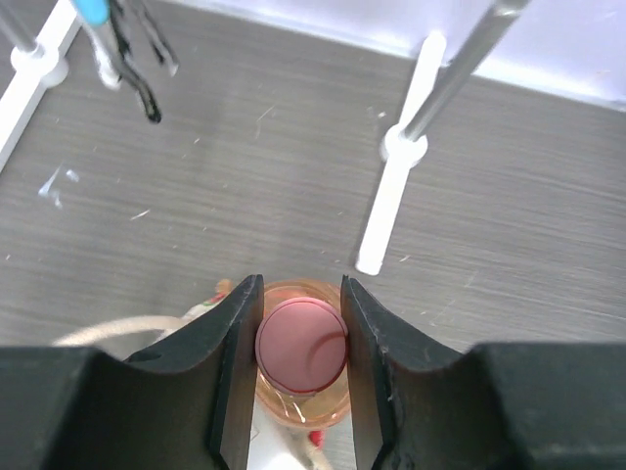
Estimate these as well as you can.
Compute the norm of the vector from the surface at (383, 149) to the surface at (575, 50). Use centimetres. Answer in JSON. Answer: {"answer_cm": 31.0}
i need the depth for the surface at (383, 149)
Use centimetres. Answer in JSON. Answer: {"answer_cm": 51.9}
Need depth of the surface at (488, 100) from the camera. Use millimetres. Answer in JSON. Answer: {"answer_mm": 571}
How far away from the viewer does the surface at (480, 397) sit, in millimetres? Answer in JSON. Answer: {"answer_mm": 37}
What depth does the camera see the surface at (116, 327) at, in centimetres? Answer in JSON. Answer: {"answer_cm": 44.7}
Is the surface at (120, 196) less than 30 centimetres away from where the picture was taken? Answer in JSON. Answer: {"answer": false}
